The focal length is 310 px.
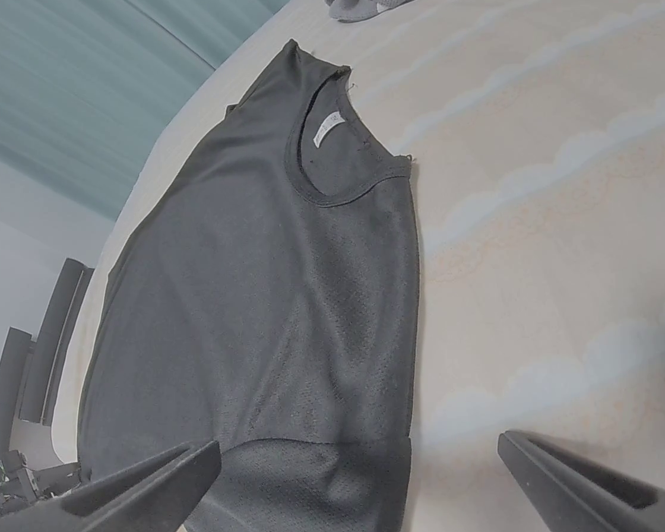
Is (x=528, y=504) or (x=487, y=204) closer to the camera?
(x=528, y=504)

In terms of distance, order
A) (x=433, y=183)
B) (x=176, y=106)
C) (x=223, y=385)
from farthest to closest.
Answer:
(x=176, y=106) → (x=223, y=385) → (x=433, y=183)

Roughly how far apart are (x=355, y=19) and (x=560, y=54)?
30.0 cm

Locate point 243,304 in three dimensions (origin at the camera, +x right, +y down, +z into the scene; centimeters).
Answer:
(-5.9, 2.5, 19.8)

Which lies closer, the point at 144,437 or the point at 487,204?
the point at 487,204

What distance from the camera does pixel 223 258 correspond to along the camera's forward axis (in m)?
0.244

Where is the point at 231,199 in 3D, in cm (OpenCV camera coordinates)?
(-9.5, -6.4, 28.3)

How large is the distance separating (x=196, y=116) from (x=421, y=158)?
0.837 metres

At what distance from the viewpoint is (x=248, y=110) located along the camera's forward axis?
0.359 metres

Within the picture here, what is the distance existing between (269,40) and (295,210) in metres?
0.728

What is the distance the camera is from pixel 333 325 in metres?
0.137

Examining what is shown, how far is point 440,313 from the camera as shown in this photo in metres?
0.117

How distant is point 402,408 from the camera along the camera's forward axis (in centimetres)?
10.4

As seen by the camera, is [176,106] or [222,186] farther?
[176,106]

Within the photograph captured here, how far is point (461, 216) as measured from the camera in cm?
13.0

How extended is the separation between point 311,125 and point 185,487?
244 millimetres

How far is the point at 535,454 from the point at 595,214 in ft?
0.287

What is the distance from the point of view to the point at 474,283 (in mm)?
113

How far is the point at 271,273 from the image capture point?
0.627 ft

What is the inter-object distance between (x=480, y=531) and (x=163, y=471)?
0.325 ft

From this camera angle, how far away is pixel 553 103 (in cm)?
12.0

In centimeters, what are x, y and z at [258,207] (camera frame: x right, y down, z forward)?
(-5.9, -4.7, 24.0)

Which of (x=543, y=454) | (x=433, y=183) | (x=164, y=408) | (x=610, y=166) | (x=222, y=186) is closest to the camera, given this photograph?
(x=543, y=454)
